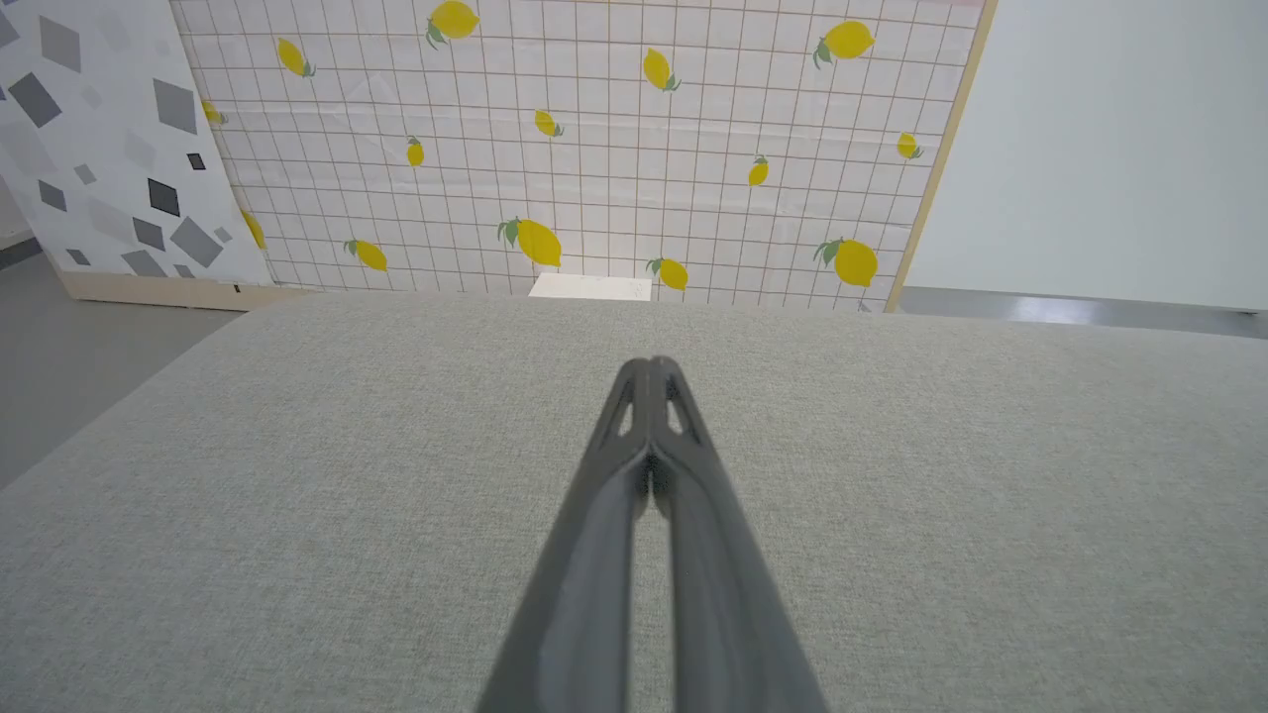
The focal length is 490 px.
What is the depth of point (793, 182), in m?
0.837
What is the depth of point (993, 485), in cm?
24.6
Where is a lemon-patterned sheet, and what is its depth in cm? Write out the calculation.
Position in the image: (481, 142)
Edge pixels: (223, 155), (936, 155)
Size in the image = 936 - 223 = 713 px
Real size ≈ 126.1 cm
Depth = focal length × real size / size in the image = 490 × 126.1 / 713 = 86.7 cm
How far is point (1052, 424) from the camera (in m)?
0.290
